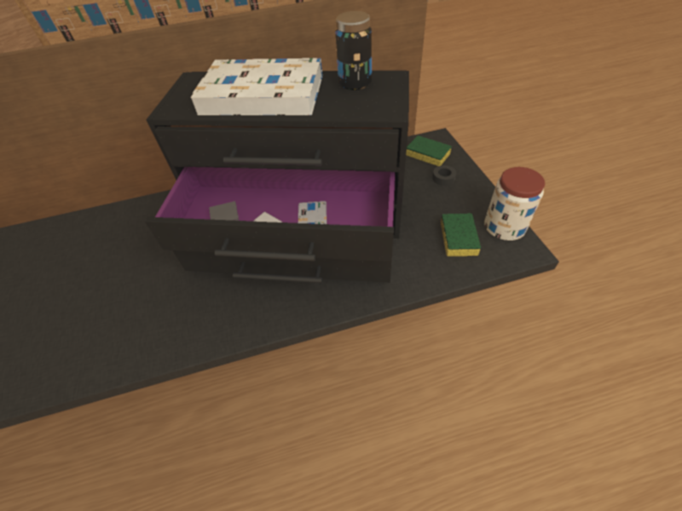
Based on this photo, what's the distance between the sponge located at (459, 234) and the tile located at (224, 211)?
a: 47.7cm
b: 21.7cm
a
Based on this photo, what's the distance between the jar located at (514, 203) and the point at (360, 70)?
a: 7.8cm
b: 81.9cm
c: 17.0cm
d: 37.3cm
d
Based on this photo, what's the distance between the point at (165, 173) and the point at (228, 95)?
a: 64.7cm
b: 42.8cm
c: 28.3cm
a
Based on this photo, what's the distance between the point at (384, 93) and the point at (354, 230)?
a: 26.0cm
b: 15.0cm
c: 8.7cm
a
Based on this photo, what's the distance between the point at (160, 397) and the point at (511, 387)?
a: 61.1cm
b: 117.3cm
b
